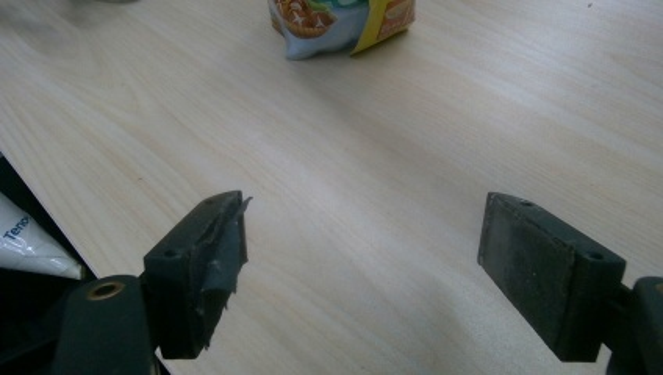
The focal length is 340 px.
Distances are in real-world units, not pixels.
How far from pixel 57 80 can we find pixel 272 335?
0.208 meters

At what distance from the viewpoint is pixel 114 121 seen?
18.9 centimetres

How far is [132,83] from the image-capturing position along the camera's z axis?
0.202 meters

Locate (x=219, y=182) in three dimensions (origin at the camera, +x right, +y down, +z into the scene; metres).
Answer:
(-0.053, -0.003, 0.163)

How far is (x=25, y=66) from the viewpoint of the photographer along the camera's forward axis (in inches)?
8.60

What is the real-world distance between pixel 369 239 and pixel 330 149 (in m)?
0.051

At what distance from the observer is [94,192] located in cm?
16.6

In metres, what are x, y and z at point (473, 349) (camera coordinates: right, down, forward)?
(0.051, 0.058, 0.120)

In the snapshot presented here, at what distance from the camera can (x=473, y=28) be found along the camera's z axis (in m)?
0.204

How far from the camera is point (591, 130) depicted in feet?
0.531

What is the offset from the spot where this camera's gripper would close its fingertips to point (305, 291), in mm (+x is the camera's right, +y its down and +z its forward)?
(-19, 35, 22)

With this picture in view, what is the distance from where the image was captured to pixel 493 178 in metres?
0.153

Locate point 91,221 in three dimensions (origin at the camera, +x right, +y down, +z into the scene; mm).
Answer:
(-112, 16, 158)

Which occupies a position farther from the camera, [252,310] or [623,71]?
[623,71]

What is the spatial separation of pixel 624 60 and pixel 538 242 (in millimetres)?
175

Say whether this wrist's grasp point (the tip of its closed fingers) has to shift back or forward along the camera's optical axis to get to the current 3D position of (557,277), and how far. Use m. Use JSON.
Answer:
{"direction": "back", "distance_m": 0.042}

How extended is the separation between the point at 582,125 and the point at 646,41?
0.256 feet

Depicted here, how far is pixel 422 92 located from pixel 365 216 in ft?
0.259

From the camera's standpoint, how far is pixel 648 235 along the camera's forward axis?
135mm

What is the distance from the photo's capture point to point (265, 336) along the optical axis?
0.128m

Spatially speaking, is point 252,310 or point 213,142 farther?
point 213,142

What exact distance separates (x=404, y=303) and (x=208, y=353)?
76mm

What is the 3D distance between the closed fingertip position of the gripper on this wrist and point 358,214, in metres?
0.037

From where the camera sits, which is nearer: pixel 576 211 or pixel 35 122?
pixel 576 211

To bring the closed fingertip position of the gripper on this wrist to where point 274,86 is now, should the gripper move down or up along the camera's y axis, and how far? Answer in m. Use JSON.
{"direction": "up", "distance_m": 0.064}
